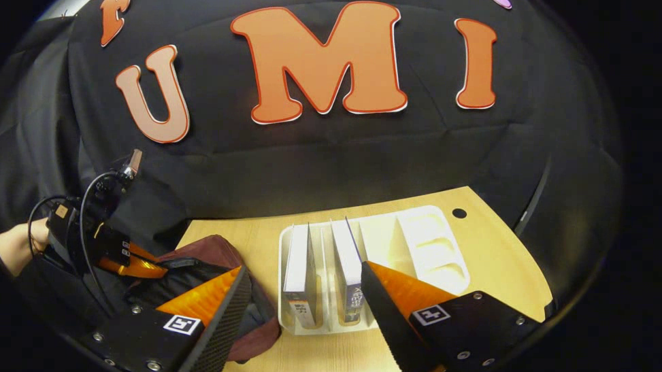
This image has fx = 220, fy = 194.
Input: From the camera, how far is the bookshelf at pixel column 322, row 328? Answer in a sentence.
Output: Seen from the camera, the bookshelf at pixel column 322, row 328 lies at a depth of 39.9 cm.
Input: Which is more close to camera, the books at pixel column 297, row 263 or the spot at column 389, row 157? Answer in a sentence.
Output: Comparing the books at pixel column 297, row 263 and the spot at column 389, row 157, the smaller distance from the camera belongs to the books at pixel column 297, row 263.
Input: Depth estimate for the spot at column 382, row 193, please. Answer in a sentence.
Output: The distance from the camera to the spot at column 382, row 193 is 69.3 cm.
Input: What distance separates the spot at column 305, row 60 from the camera? Answer in a sentence.
Output: The spot at column 305, row 60 appears at a camera distance of 36.7 cm.
